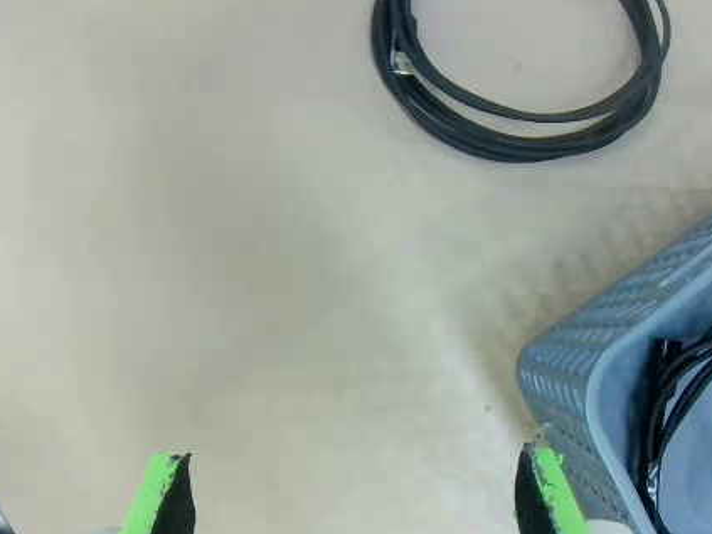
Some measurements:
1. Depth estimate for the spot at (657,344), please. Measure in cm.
Roughly 30.9 centimetres from the viewpoint.
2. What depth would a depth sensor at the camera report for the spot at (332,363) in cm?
Depth: 30.9 centimetres.
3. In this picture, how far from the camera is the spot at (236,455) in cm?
Around 30.5 centimetres.
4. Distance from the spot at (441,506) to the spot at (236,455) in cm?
About 11.3 centimetres.
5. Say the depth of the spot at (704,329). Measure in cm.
31.0 centimetres, roughly.
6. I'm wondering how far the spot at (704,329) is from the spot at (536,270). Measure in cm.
Approximately 11.1 centimetres.
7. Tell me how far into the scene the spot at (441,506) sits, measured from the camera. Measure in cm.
30.6 centimetres from the camera.
